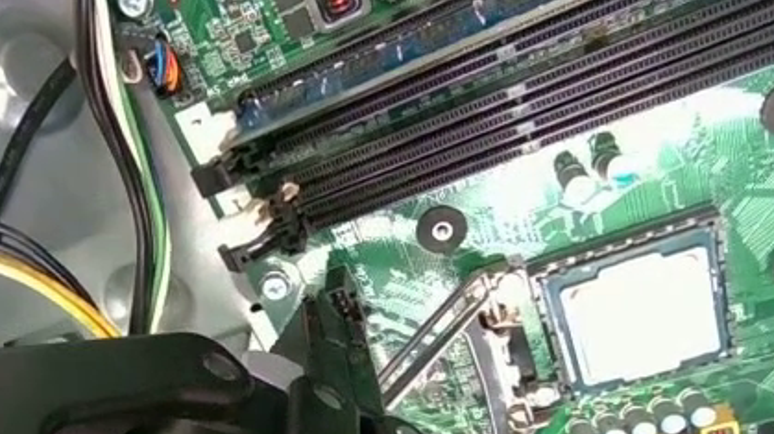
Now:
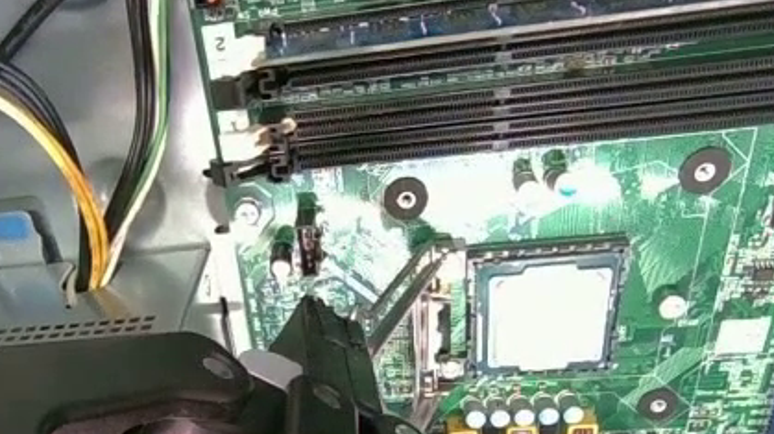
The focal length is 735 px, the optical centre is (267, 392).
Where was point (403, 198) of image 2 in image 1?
[438, 230]
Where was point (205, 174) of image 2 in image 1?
[221, 260]
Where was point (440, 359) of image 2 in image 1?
[527, 388]
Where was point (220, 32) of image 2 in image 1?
[195, 114]
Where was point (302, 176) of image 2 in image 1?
[321, 236]
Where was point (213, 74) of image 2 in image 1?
[200, 159]
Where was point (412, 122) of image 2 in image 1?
[424, 150]
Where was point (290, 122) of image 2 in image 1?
[291, 186]
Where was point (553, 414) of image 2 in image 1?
[678, 421]
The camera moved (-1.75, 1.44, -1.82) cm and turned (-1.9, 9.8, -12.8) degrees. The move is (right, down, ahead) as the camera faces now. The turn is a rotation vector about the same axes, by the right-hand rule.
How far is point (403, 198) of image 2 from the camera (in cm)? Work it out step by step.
Match in image 1: (438, 230)
Lens distortion: small
With the camera's turn undone = (438, 230) rotated by (1.9, -9.8, 12.8) degrees = (344, 237)
Shift in x = 344 − 403 = -59 px
Pixels from centre = 344 − 267 = 77 px
Depth = (focal length × move right − pixels from centre × move ahead) / shift = (735 × (-1.75) − 77 × (-1.82)) / (-59) = (-1286.25 − (-140.14)) / (-59) = -1146.11 / (-59) = 19.4 cm
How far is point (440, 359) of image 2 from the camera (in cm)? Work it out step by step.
Match in image 1: (527, 388)
Lens distortion: small
With the camera's turn undone = (527, 388) rotated by (1.9, -9.8, 12.8) degrees = (391, 406)
Shift in x = 391 − 440 = -49 px
Pixels from centre = 391 − 267 = 124 px
Depth = (focal length × move right − pixels from centre × move ahead) / shift = (735 × (-1.75) − 124 × (-1.82)) / (-49) = (-1286.25 − (-225.68)) / (-49) = -1060.57 / (-49) = 21.6 cm
